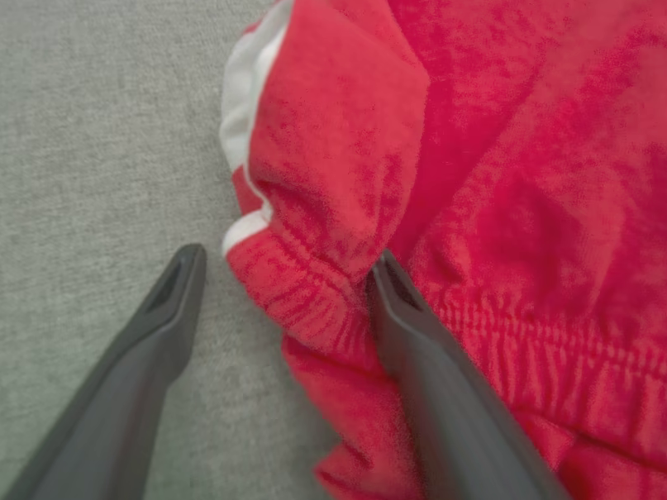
Distance of point column 287, row 109 from camera < 3 centimetres?
no
Please report the distance between the lens and point column 121, row 393. In cm, please. Leave out the unit.
6.2
Estimate how far point column 179, row 416 lies from point column 273, row 499 in the physical scene. In cm, please. Leave out the unit.
2.8
